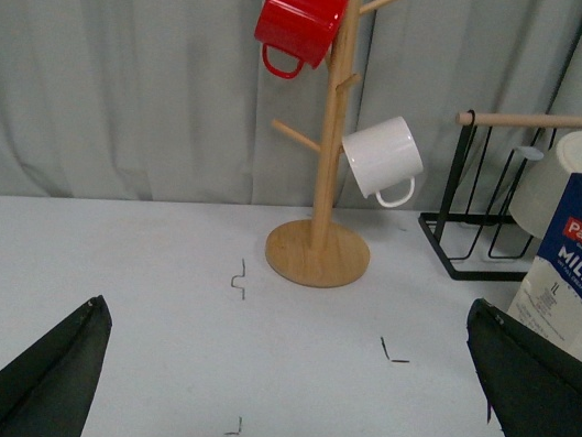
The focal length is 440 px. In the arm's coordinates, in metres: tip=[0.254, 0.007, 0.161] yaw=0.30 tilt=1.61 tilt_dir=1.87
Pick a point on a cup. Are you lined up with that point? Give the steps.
Cup: pixel (302, 12)
Going straight down, the gripper lands: below the picture
Gap right in the picture ≈ 0.043 m
Gap up in the picture ≈ 0.324 m
Picture right, in the arm's axes = (cos(yaw), sin(yaw)) = (cos(0.30), sin(0.30)) = (0.955, 0.296)
Picture up, in the arm's axes = (-sin(yaw), cos(yaw)) = (-0.296, 0.955)
Move = gap right × picture right + gap up × picture up = 0.043 × (0.955, 0.296) + 0.324 × (-0.296, 0.955) = (-0.055, 0.322) m
New position = tip + move = (0.254, 0.007) + (-0.055, 0.322) = (0.199, 0.329) m
Distance to move = √((-0.055)² + 0.322²) = 0.327 m
Lined up (within 0.02 m)? 0.327 ≥ 0.02, so no
